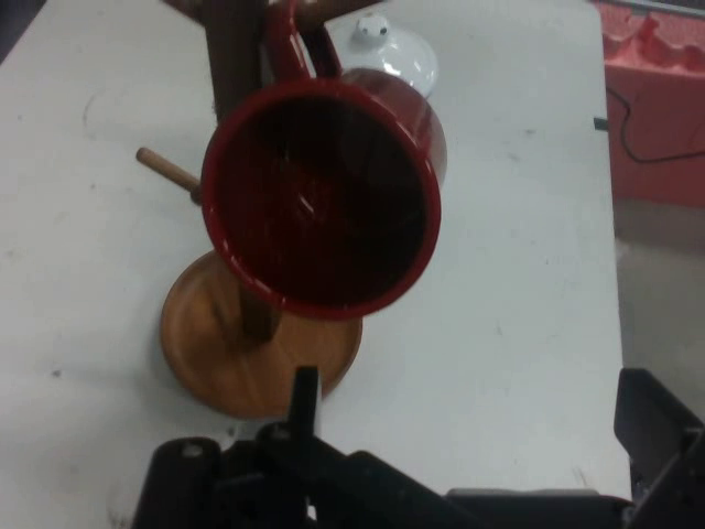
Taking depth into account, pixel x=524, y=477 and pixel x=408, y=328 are 5.4 inches apart.
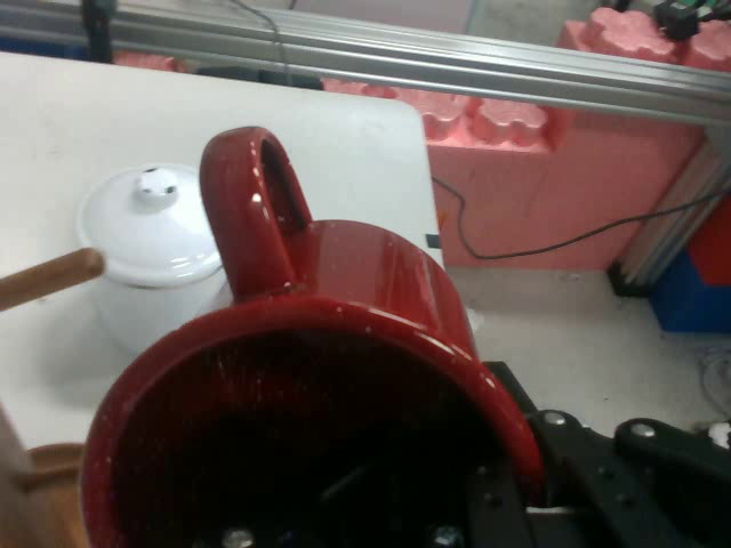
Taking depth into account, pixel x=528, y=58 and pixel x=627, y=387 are 27.1 inches apart.
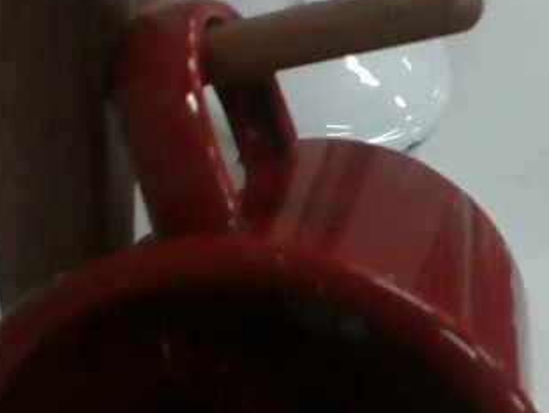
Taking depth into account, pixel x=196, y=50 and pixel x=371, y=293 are 2.0 inches apart.
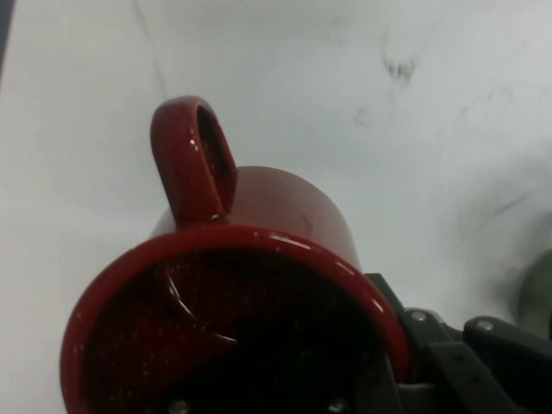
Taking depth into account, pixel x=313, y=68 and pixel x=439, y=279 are 6.1 inches apart.
